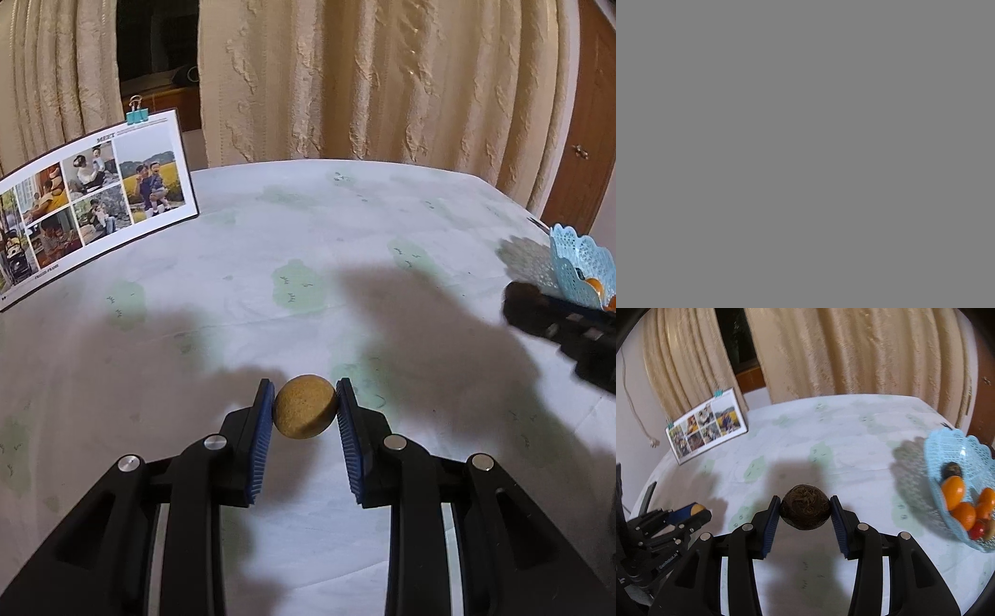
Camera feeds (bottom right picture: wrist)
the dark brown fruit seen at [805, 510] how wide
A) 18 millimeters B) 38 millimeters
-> B)
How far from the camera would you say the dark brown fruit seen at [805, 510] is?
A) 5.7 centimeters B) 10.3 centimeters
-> B)
